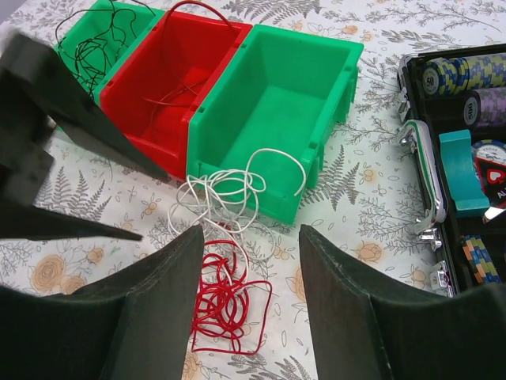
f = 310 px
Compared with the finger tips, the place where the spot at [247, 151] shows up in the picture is higher.
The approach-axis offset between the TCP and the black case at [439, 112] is 19.0 centimeters.
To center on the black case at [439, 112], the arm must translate right.
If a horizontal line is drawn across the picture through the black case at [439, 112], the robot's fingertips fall below it.
